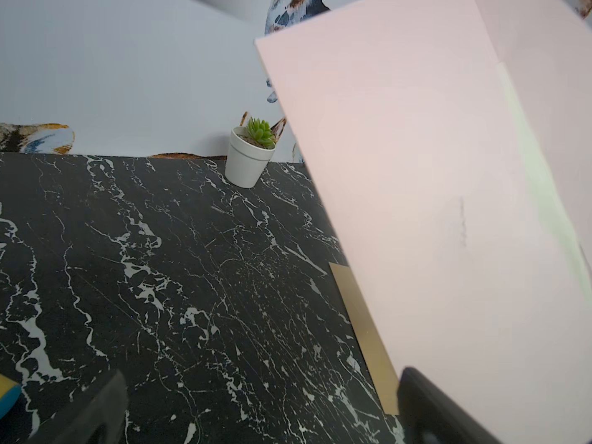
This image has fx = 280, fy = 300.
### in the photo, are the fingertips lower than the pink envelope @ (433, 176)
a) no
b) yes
b)

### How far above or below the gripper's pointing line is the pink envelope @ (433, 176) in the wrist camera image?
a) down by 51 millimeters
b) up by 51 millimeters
b)

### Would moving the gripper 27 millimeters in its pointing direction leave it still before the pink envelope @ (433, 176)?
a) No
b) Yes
b)

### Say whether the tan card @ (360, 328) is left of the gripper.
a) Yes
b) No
b)

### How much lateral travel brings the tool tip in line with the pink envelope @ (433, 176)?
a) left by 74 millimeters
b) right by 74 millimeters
b)

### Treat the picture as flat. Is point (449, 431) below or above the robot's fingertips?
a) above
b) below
b)

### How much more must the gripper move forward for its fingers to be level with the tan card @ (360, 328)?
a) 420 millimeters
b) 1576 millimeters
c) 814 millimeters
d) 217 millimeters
d)

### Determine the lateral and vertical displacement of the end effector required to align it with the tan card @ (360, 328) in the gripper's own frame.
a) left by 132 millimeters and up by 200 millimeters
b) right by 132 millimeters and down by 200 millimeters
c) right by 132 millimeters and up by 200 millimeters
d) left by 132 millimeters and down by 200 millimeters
b)

